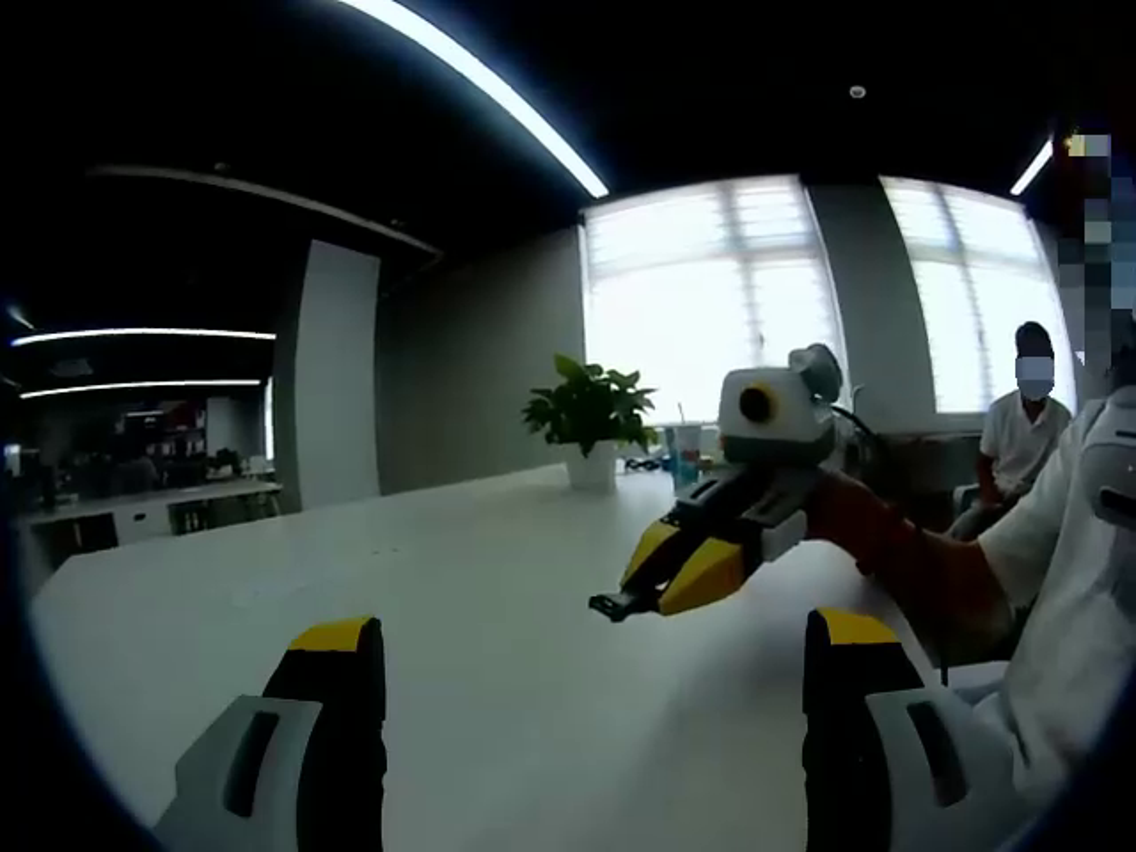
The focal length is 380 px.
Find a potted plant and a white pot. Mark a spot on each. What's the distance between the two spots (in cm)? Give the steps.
Potted plant: pixel (593, 409), depth ≈ 95.5 cm
White pot: pixel (590, 474), depth ≈ 97.0 cm
Offset in the image plane ≈ 16.7 cm
Depth offset = 97.0 - 95.5 = 1.5 cm
Total distance = sqrt(offset in the image plane^2 + depth offset^2) = sqrt(16.7^2 + 1.5^2) = 16.8 cm
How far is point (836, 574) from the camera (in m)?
0.292
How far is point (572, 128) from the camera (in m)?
1.768
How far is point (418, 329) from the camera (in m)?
3.125
